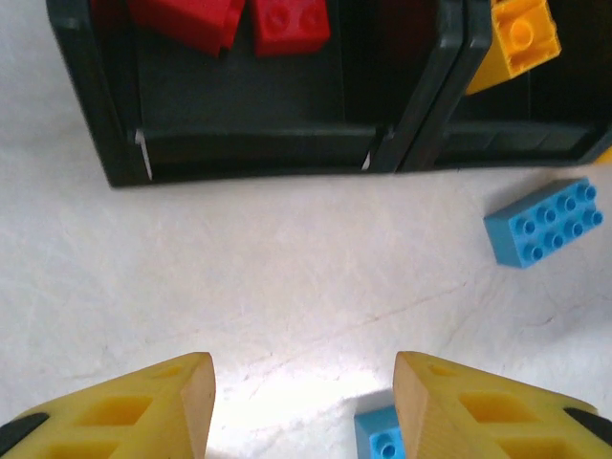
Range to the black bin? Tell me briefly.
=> The camera is 0.146 meters from the black bin.
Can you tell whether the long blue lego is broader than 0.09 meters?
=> No
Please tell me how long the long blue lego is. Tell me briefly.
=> Approximately 0.067 meters.
